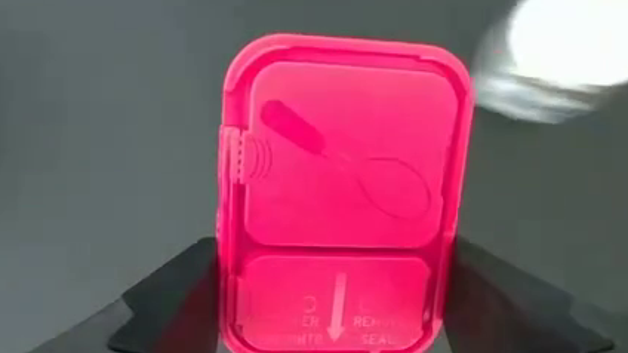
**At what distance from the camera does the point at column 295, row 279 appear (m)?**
0.09

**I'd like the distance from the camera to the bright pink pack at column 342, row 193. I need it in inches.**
4

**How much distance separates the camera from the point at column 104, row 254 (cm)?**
35

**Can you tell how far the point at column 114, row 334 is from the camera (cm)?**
6

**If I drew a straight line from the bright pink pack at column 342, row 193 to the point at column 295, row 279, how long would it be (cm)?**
2

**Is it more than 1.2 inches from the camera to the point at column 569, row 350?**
yes

